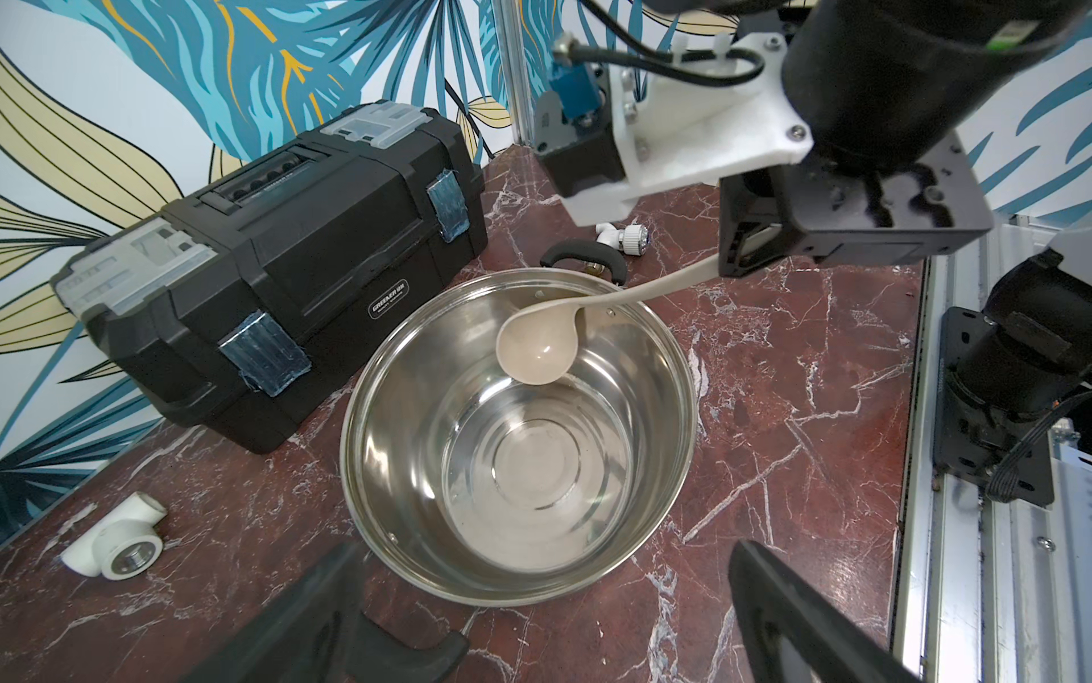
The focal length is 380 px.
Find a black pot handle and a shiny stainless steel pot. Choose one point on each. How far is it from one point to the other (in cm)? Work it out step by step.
Black pot handle: pixel (586, 250), depth ≈ 37.1 cm
Shiny stainless steel pot: pixel (509, 485), depth ≈ 36.6 cm
Gap across the image ≈ 22.4 cm
Depth gap = 37.1 - 36.6 = 0.5 cm
Distance = √(gap across the image² + depth gap²) = √(22.4² + 0.5²) = 22.4 cm
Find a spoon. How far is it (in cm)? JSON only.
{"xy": [536, 340], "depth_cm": 38.5}
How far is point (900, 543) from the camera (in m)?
0.301
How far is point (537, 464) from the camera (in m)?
0.376
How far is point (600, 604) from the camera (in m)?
0.298
